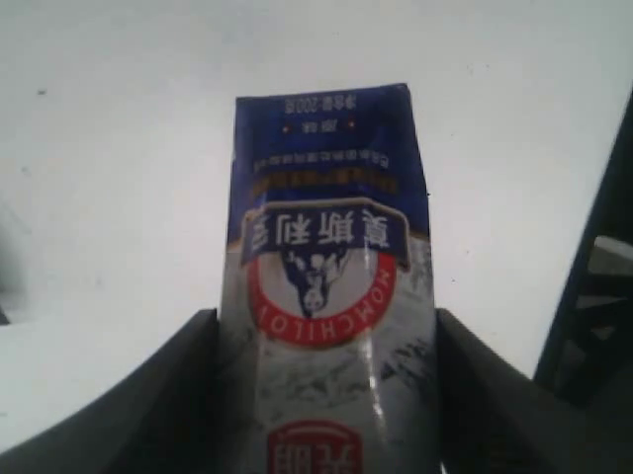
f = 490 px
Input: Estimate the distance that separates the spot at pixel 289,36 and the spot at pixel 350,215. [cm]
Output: approximately 11 cm
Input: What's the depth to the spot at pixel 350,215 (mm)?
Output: approximately 97 mm
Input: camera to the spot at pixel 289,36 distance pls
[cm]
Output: approximately 18 cm
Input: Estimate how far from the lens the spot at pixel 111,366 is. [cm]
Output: approximately 25 cm
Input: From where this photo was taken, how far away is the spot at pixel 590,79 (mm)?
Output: approximately 190 mm
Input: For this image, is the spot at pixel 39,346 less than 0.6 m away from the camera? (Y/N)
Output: Y
